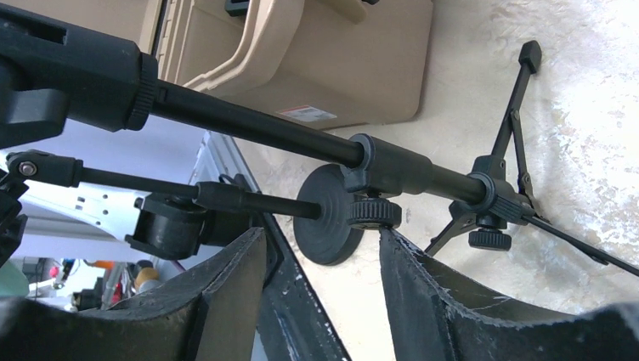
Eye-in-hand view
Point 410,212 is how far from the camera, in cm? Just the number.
31.6
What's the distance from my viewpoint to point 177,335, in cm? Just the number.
6.7
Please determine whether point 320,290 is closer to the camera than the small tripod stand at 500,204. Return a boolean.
false
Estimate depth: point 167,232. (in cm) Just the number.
43.0
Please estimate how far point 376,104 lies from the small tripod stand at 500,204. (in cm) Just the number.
13.4
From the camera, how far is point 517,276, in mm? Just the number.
236
